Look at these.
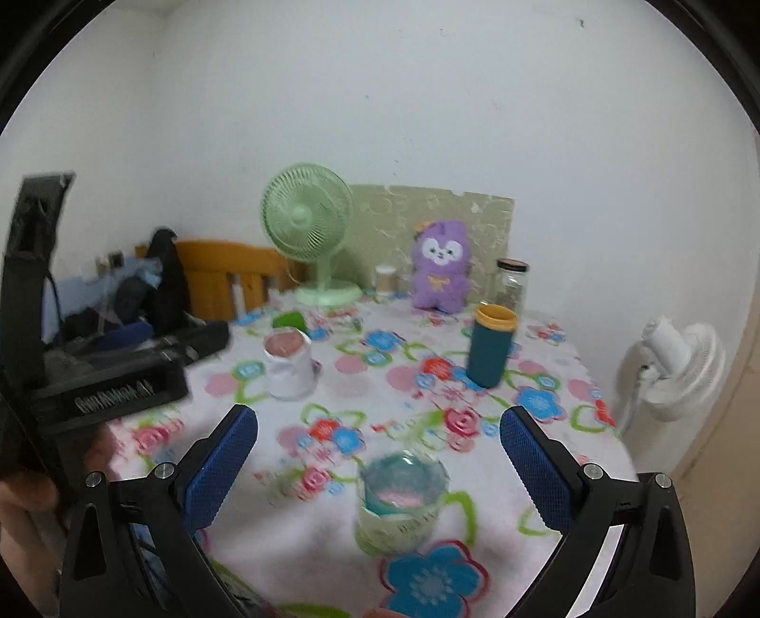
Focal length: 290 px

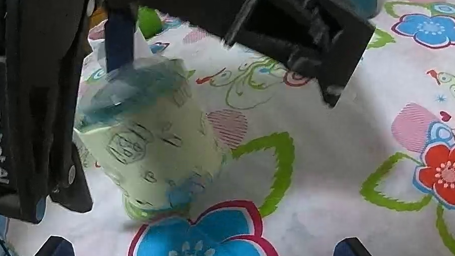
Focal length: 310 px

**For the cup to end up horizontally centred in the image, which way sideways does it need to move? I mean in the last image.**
right

